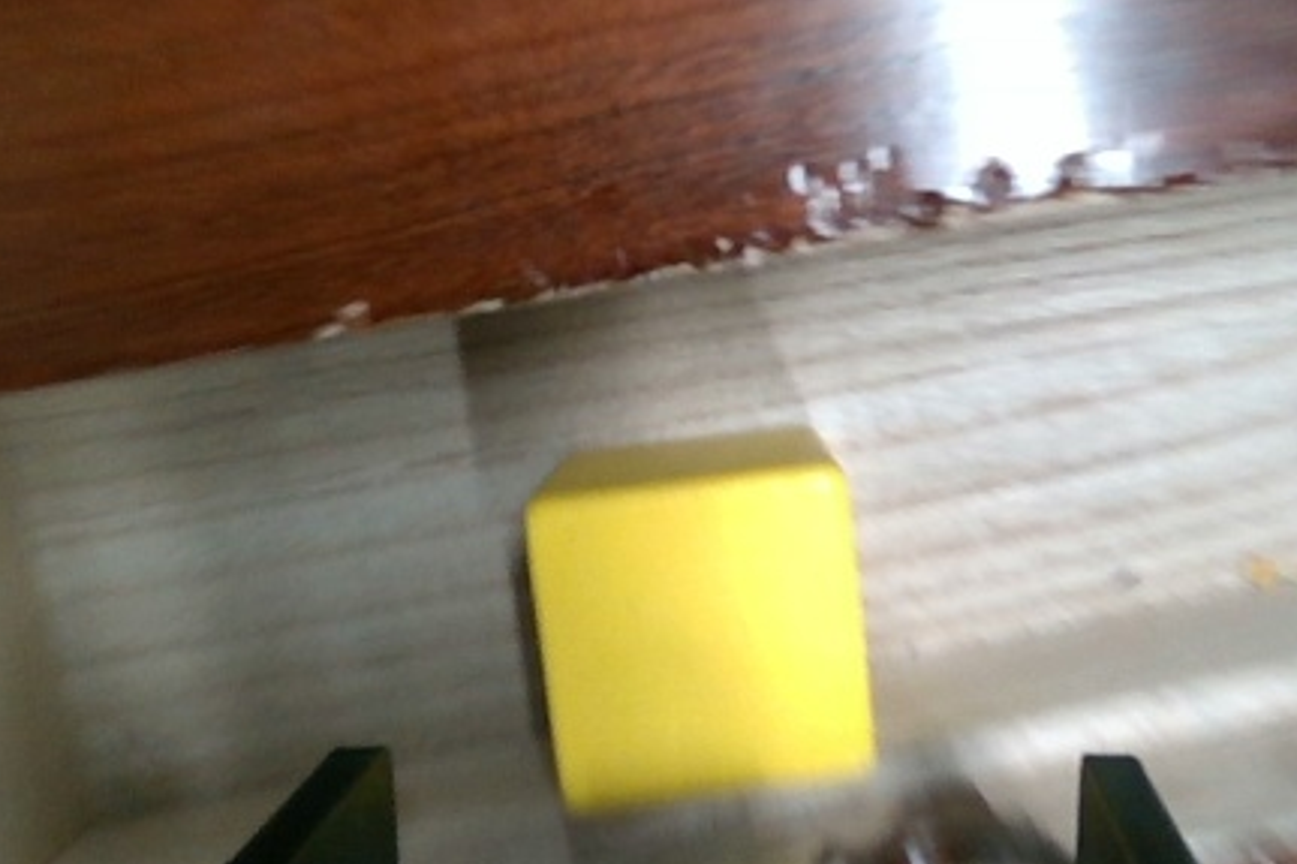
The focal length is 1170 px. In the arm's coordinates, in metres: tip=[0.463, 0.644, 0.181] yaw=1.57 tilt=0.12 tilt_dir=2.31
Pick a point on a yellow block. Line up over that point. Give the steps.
Yellow block: pixel (693, 564)
Going straight down, the gripper lands at: (745, 740)
Gap right in the image ≈ -0.007 m
Gap up in the image ≈ 0.029 m
Image right, in the arm's axes = (cos(yaw), sin(yaw)) = (cos(1.57), sin(1.57)) = (0.001, 1.000)
Image up, in the arm's axes = (-sin(yaw), cos(yaw)) = (-1.000, 0.001)
Move = gap right · image right + gap up · image up = -0.007 · (0.001, 1.000) + 0.029 · (-1.000, 0.001) = (-0.029, -0.007) m
Goal = tip + move = (0.463, 0.644) + (-0.029, -0.007) = (0.434, 0.637) m
Length of the move = √((-0.029)² + (-0.007)²) = 0.030 m
Lined up to begin with (within 0.02 m)? 0.030 ≥ 0.02, so no
